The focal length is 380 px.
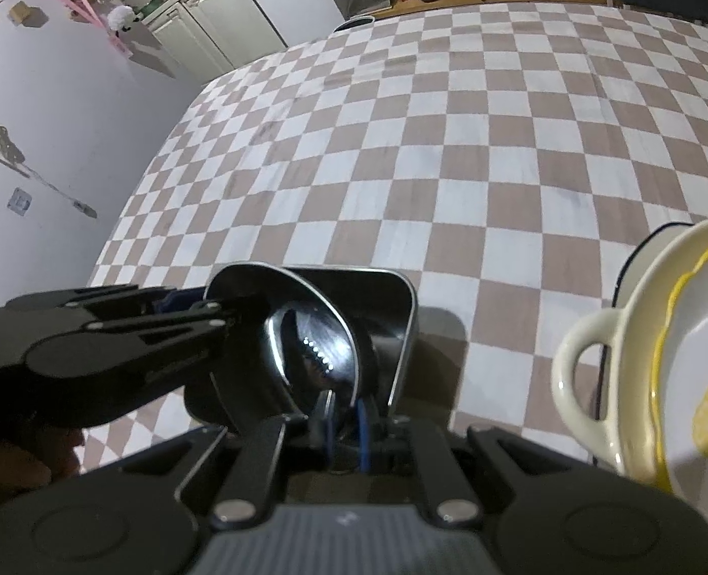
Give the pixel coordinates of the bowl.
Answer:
(311, 346)

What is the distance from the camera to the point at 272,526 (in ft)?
0.162

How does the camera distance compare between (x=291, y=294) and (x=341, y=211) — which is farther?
(x=341, y=211)

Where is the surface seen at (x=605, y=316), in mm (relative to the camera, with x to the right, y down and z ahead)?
(97, 9, 122)

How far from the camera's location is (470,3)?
1317 mm

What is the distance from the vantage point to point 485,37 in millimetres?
352

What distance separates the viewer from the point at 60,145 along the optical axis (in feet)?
2.146

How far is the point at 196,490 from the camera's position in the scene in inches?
2.43

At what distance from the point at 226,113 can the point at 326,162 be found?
0.269 metres

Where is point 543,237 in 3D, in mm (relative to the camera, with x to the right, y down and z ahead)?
(125, -35, 228)

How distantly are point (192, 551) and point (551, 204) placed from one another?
0.270m

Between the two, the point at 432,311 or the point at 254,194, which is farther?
the point at 254,194

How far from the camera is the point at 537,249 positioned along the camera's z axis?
226 mm

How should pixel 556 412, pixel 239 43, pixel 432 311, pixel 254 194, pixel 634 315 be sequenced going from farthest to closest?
pixel 239 43, pixel 254 194, pixel 432 311, pixel 556 412, pixel 634 315

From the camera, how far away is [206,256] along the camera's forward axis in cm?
36.0

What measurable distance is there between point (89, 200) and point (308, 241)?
2.547ft

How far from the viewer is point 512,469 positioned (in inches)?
2.52

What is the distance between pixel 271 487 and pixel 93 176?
0.989m
